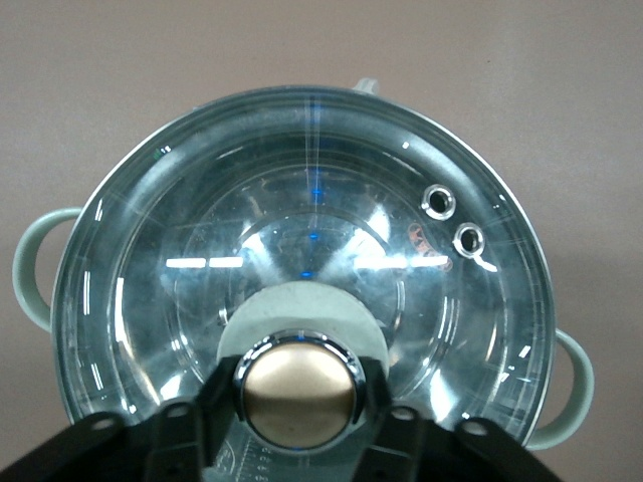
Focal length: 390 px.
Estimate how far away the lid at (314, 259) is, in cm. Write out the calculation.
True span ≈ 22.2 cm
Edges: (67, 248), (547, 270)
Span in pixels = √((547 − 67)² + (270 − 248)²) = 481 px
Distance = focal length × true span / span in pixels = 390 × 22.2 / 481 = 18.0 cm
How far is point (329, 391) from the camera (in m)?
0.134
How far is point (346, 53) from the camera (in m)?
0.304
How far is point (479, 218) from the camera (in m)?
0.186
